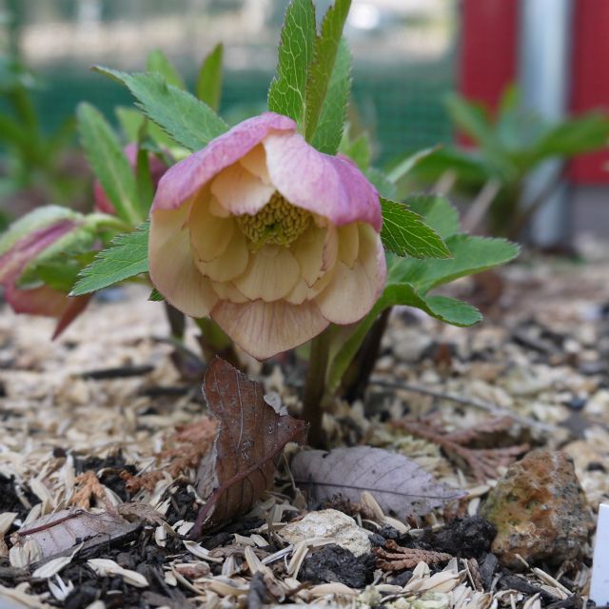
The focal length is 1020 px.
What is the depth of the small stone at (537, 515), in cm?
26.0
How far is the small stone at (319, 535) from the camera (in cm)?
24.8
